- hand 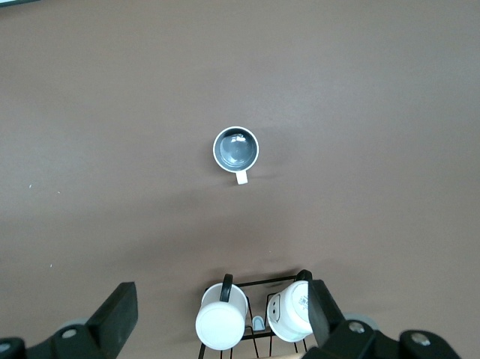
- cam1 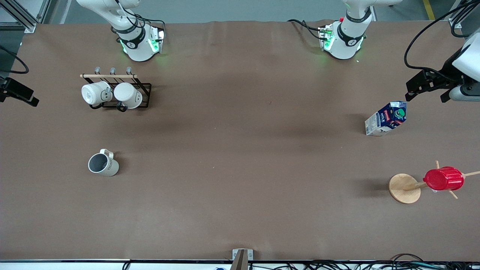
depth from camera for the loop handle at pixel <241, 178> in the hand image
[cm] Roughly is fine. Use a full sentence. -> From where the picture was taken, the loop handle at pixel <241, 178> in the hand image is about 56 cm away.
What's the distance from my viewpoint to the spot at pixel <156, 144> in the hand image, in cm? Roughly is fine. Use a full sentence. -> The range from the camera to the spot at pixel <156, 144> in the hand image is 61 cm.
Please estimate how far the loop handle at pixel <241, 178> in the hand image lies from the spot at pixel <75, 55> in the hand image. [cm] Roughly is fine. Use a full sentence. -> From the loop handle at pixel <241, 178> in the hand image to the spot at pixel <75, 55> in the hand image it is 42 cm.
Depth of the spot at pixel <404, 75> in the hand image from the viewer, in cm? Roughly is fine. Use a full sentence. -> From the lens, the spot at pixel <404, 75> in the hand image is about 58 cm away.
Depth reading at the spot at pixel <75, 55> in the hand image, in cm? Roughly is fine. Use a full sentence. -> The camera is separated from the spot at pixel <75, 55> in the hand image by 59 cm.
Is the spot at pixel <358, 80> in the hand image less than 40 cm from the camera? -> No
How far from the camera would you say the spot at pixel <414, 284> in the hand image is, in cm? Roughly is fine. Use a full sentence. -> The spot at pixel <414, 284> in the hand image sits 63 cm from the camera.
